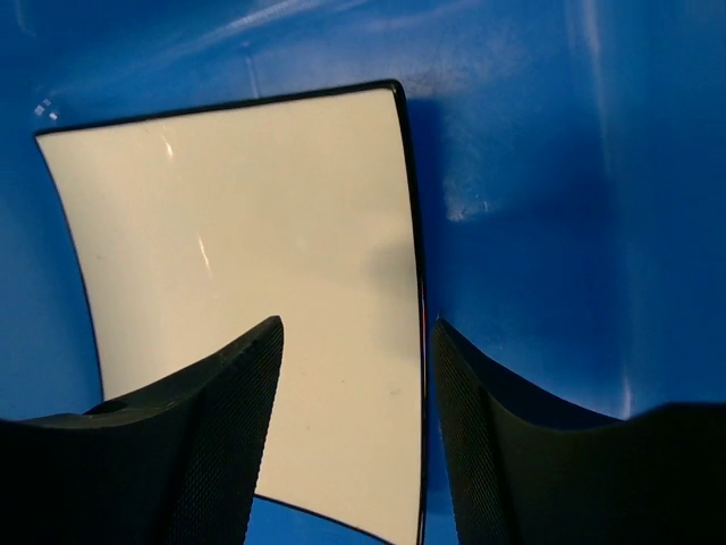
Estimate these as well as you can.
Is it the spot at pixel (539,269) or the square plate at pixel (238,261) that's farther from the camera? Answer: I think the square plate at pixel (238,261).
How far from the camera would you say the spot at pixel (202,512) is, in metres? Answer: Maybe 0.081 m.
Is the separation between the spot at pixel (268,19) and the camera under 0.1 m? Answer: No
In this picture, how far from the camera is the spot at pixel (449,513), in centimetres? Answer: 22.8 cm.
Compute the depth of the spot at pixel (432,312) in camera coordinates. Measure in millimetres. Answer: It's 205 mm away.
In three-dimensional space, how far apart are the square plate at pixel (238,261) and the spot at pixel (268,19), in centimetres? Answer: Estimated: 11.4 cm.
